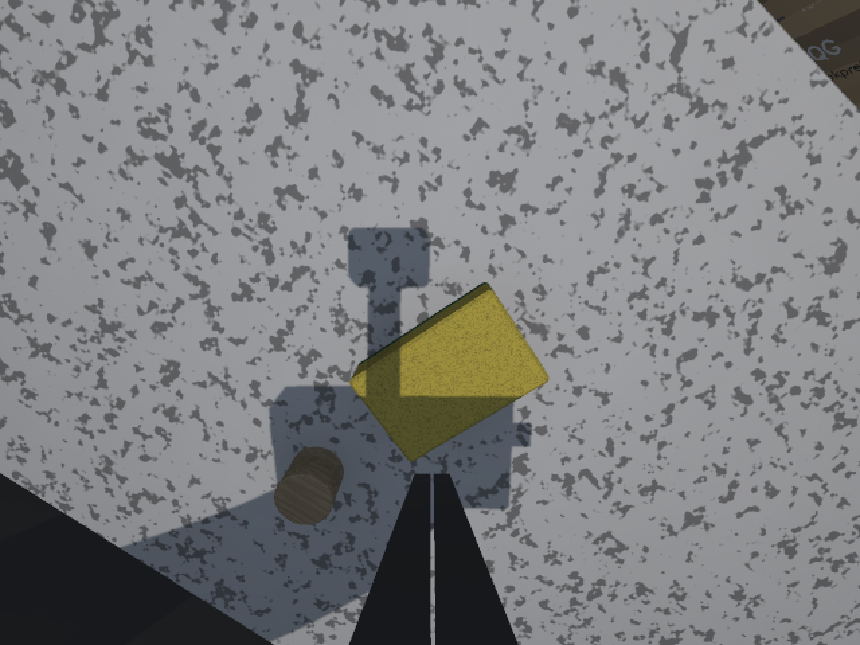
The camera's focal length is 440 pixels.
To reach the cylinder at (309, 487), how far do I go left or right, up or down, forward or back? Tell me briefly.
Move the gripper 7.6 cm to the left, 8.1 cm down and 11.3 cm forward.
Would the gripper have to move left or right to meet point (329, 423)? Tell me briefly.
Confirmed: left.
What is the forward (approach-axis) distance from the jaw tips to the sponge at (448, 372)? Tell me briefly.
Still 11.4 cm.
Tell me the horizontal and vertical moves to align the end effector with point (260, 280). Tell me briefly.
10.9 cm to the left and 4.5 cm up should do it.
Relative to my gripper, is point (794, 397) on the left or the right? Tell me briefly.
Going by the photo, right.
